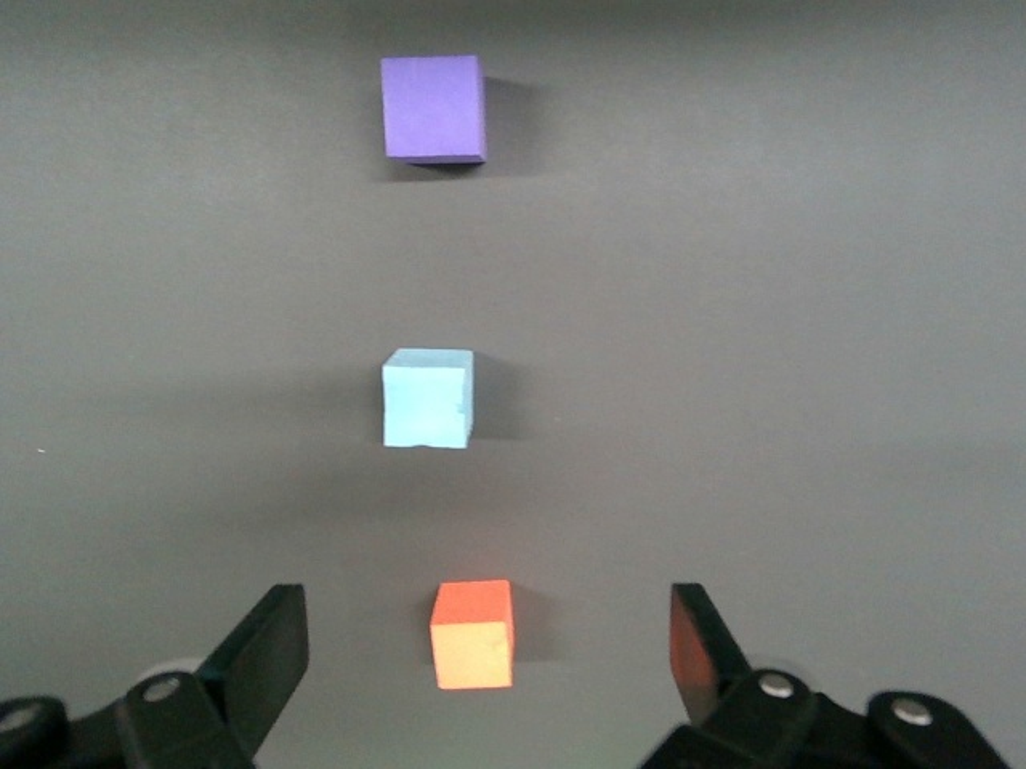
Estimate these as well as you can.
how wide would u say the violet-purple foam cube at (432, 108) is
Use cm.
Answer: Something like 6.4cm.
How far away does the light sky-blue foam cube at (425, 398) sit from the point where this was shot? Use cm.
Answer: The depth is 43.9cm.
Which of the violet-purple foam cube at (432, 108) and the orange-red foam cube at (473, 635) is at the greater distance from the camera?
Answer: The orange-red foam cube, I'd say.
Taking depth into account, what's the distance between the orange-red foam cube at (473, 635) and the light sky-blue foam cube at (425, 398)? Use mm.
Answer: roughly 200mm
